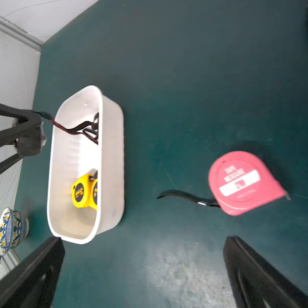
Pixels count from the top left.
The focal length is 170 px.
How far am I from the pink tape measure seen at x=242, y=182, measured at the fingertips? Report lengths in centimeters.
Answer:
14.0 cm.
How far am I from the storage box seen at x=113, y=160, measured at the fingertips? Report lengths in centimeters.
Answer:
20.8 cm.
